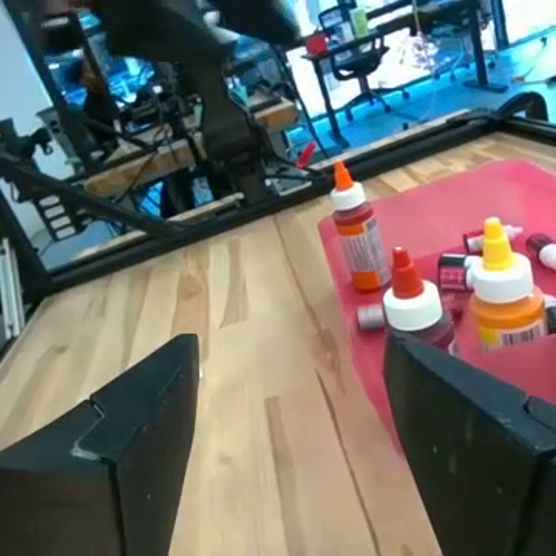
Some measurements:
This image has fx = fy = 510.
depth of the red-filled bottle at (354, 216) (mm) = 424
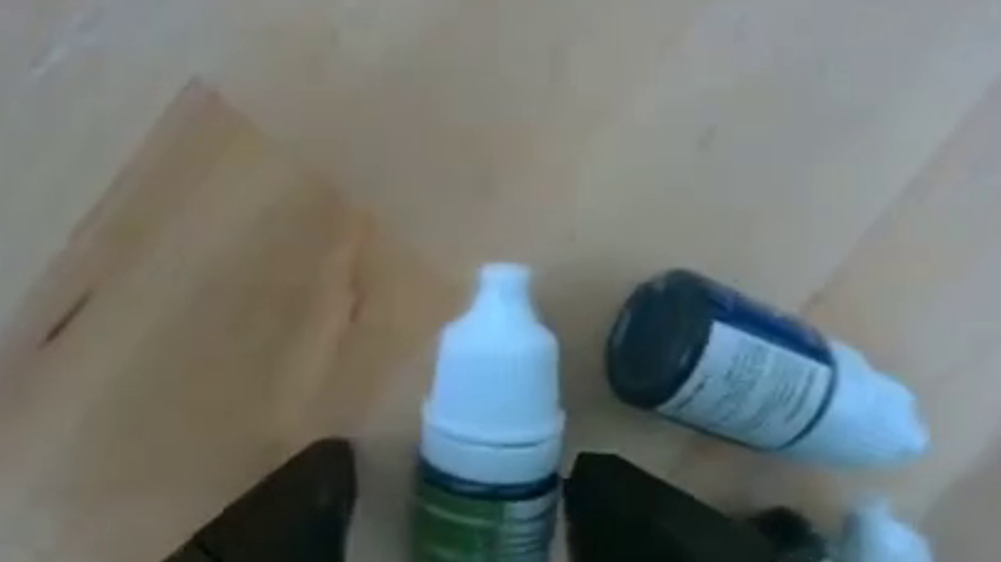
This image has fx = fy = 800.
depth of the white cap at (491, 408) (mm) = 91
